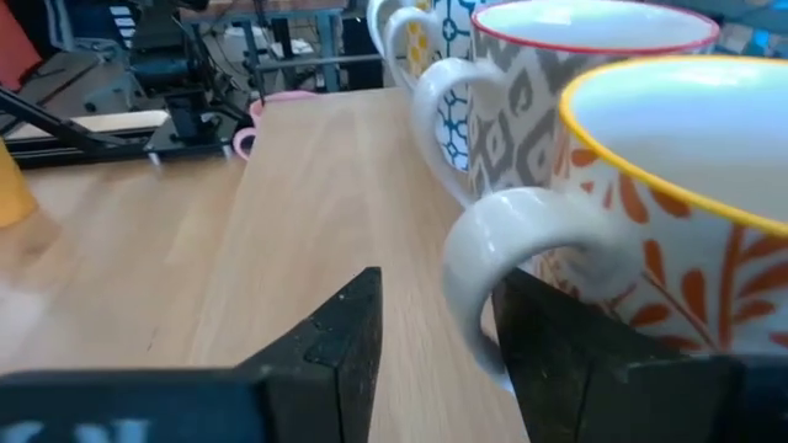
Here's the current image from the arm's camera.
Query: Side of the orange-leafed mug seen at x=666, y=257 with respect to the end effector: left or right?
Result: Pretty sure it's right.
